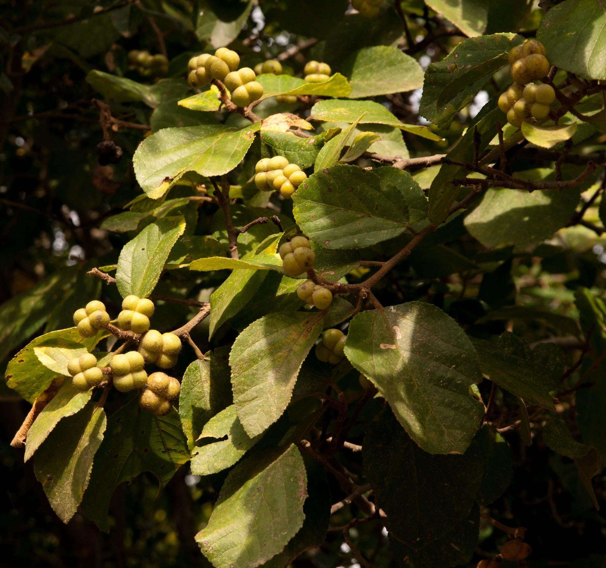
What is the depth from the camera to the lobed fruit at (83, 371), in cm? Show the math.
Opposite edges: (81, 354), (95, 386)
Actual size across the line of sight ≈ 1.8 cm
Size in pixels = √((95 - 81)² + (386 - 354)²) = 35 px
Focal length ≈ 1840 px
Distance from the camera = focal length · actual size / size in pixels = 1840 · 1.8 / 35 = 94.6 cm
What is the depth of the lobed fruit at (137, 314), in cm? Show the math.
Opposite edges: (145, 298), (135, 333)
Actual size across the line of sight ≈ 1.9 cm
Size in pixels = √((145 - 135)² + (333 - 298)²) = 36 px
Distance from the camera = focal length · actual size / size in pixels = 1840 · 1.9 / 36 = 97.1 cm
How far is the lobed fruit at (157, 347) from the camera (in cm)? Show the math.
Opposite edges: (140, 340), (179, 353)
Actual size across the line of sight ≈ 2.2 cm
Size in pixels = √((179 - 140)² + (353 - 340)²) = 41 px
Distance from the camera = focal length · actual size / size in pixels = 1840 · 2.2 / 41 = 98.7 cm
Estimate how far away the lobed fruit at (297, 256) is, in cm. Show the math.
Opposite edges: (291, 239), (306, 272)
Actual size across the line of sight ≈ 1.9 cm
Size in pixels = √((306 - 291)² + (272 - 239)²) = 36 px
Distance from the camera = focal length · actual size / size in pixels = 1840 · 1.9 / 36 = 97.1 cm
